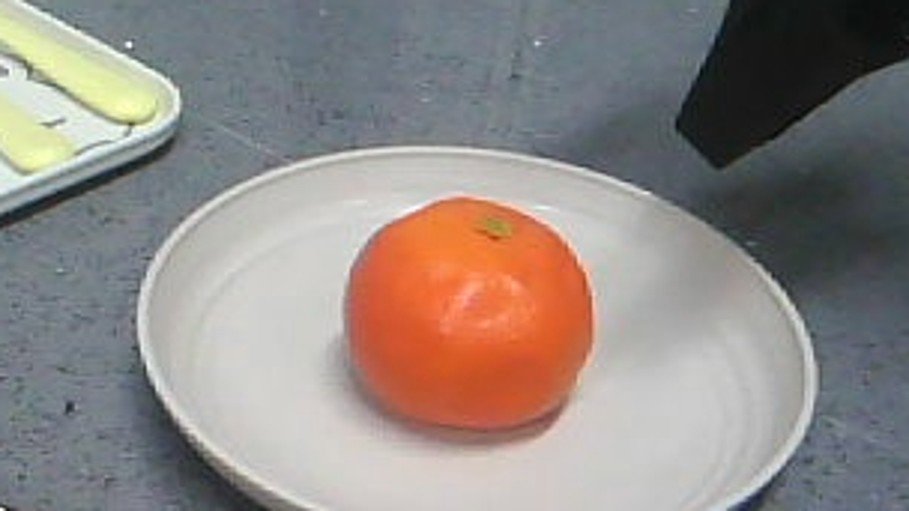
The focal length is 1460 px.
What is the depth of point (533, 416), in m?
0.423
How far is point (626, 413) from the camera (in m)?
0.445
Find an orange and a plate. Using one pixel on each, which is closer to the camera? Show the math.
Orange: pixel (467, 297), depth ~ 40.6 cm
Plate: pixel (695, 401), depth ~ 44.8 cm
Compare the depths: 40.6 < 44.8
Closer: orange
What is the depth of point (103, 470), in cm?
41.0
